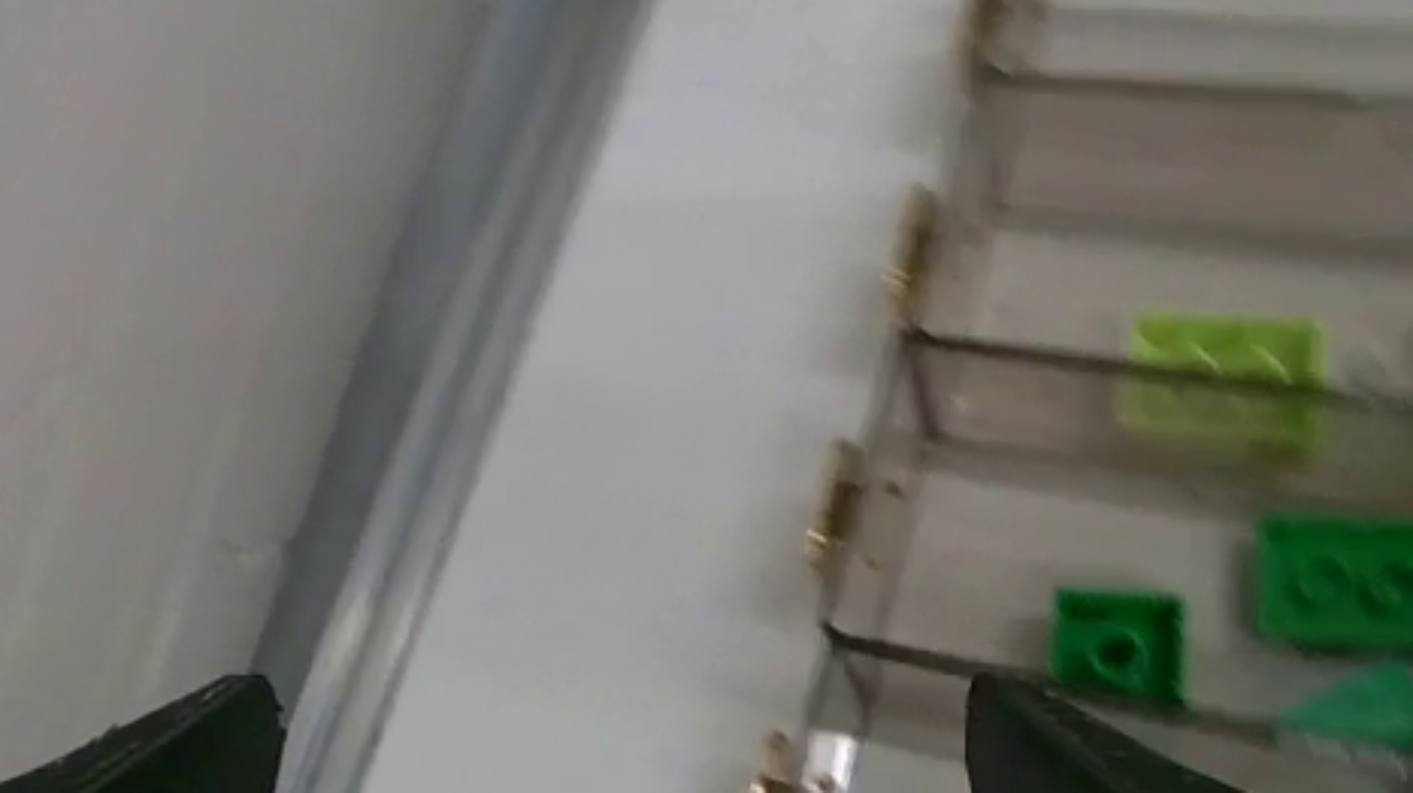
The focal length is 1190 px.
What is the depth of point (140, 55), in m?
0.350
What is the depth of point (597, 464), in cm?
37.6
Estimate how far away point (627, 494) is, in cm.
36.9
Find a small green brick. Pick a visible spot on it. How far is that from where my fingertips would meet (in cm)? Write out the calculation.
Where the fingertips would meet: pixel (612, 700), depth ≈ 14.9 cm
Small green brick: pixel (1117, 637), depth ≈ 29.2 cm
Ahead = object depth − fingertip depth = 29.2 − 14.9 = 14.3 cm
Right of the fingertips ≈ 11.9 cm
Down from the fingertips ≈ 0.0 cm
Straight-line distance = √(ahead² + right² + down²) = √(14.3² + 11.9² + 0.0²) = 18.6 cm
